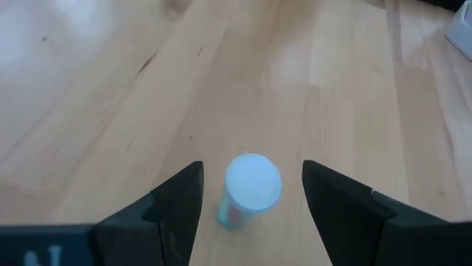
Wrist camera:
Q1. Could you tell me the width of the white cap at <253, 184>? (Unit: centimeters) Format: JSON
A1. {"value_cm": 2.6}

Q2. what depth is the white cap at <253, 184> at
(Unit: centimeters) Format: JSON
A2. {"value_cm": 10.8}

